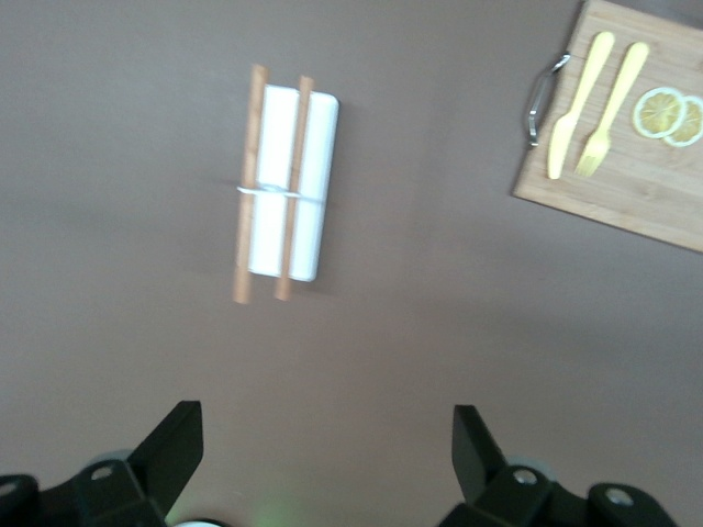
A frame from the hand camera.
Prompt: Now determine: the surface at (x=432, y=62) or the surface at (x=594, y=383), which is farther from the camera?
a: the surface at (x=432, y=62)
b: the surface at (x=594, y=383)
Response: b: the surface at (x=594, y=383)

Prompt: The surface at (x=599, y=181) further away than the surface at (x=328, y=462)?
a: No
b: Yes
Response: a: No

Prompt: how far apart the surface at (x=328, y=462) and the surface at (x=213, y=283)
a: 1401 millimeters
b: 2905 millimeters
c: 675 millimeters
d: 326 millimeters
Response: d: 326 millimeters

